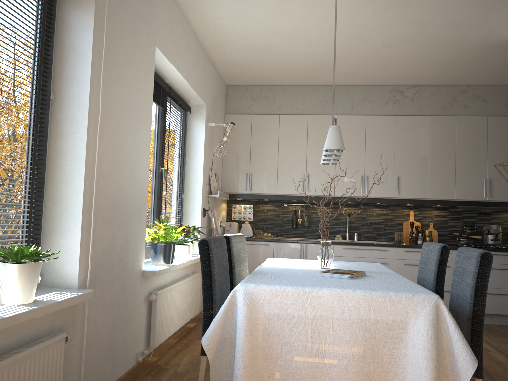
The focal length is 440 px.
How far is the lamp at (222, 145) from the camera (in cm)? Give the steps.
Edges: (221, 123), (221, 158)
True size ≈ 37.1 cm
Size in pixels = 158 - 123 = 35 px
Distance from the camera = focal length * true size / size in pixels = 440 * 37.1 / 35 = 466.4 cm
